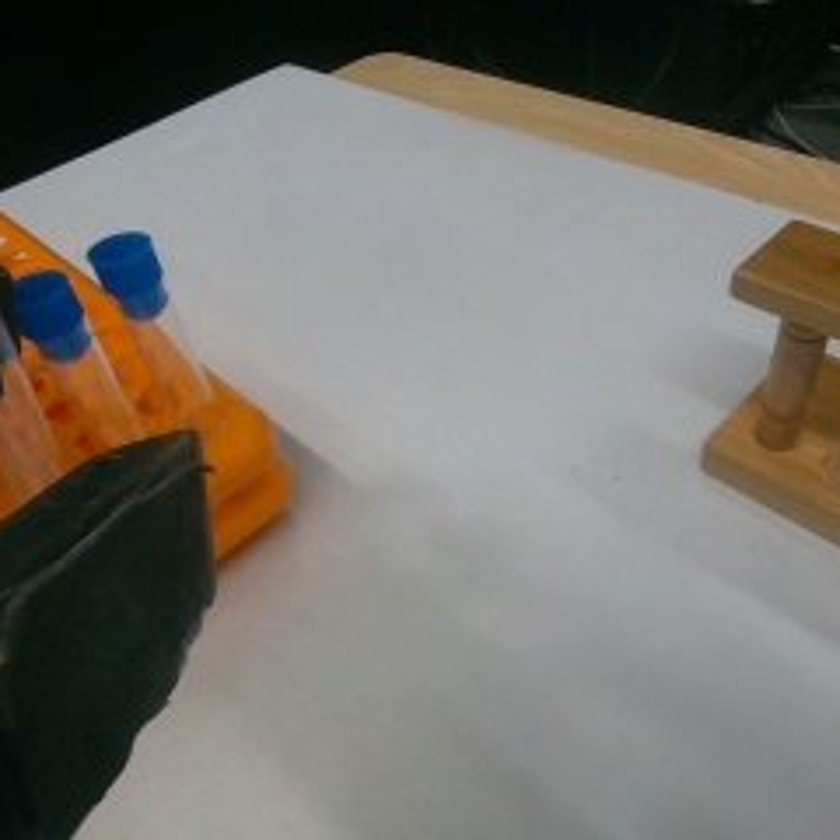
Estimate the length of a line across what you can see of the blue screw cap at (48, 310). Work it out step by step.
Real size ≈ 2.0 cm
Edges: (40, 275), (60, 357)
Size in pixels = sqrt((60 - 40)^2 + (357 - 275)^2) = 84 px
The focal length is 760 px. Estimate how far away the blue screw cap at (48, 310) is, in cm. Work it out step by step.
Depth = focal length * real size / size in pixels = 760 * 2.0 / 84 = 18.1 cm
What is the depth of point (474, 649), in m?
0.23
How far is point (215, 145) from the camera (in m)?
0.50
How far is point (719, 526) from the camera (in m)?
0.25
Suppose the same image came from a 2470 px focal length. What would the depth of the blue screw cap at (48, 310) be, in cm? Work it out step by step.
Depth = focal length * real size / size in pixels = 2470 * 2.0 / 84 = 58.8 cm
